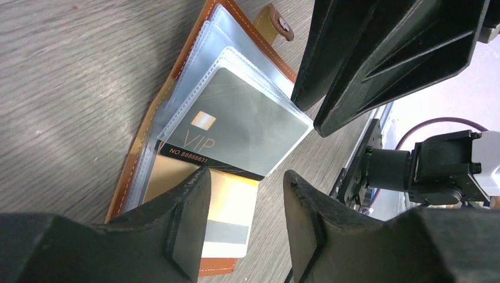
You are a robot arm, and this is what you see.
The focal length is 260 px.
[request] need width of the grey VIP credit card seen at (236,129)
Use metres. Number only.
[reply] 0.046
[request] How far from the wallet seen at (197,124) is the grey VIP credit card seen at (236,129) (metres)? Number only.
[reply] 0.024
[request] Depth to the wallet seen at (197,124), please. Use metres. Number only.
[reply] 0.126
